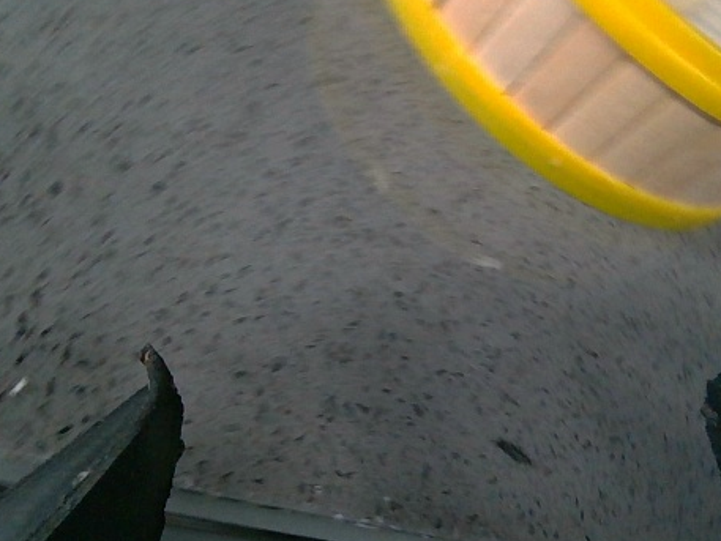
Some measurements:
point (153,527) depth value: 9.1 cm
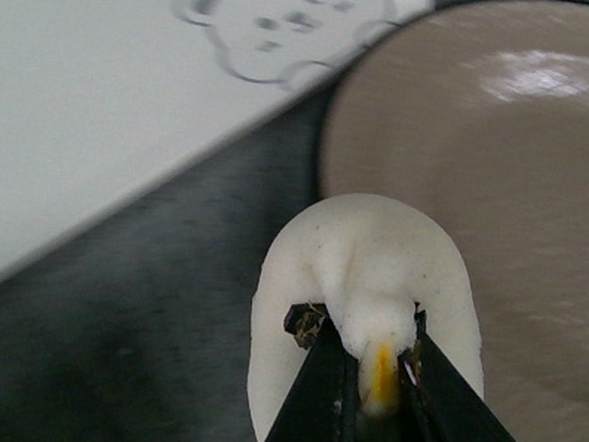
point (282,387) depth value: 9.9 cm
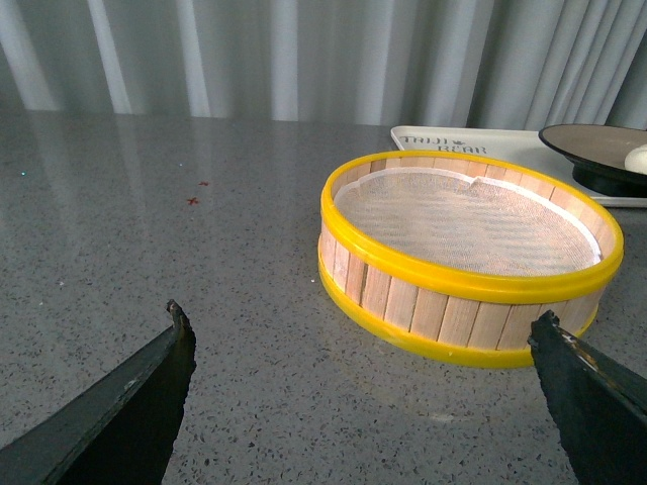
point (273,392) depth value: 22.9 cm
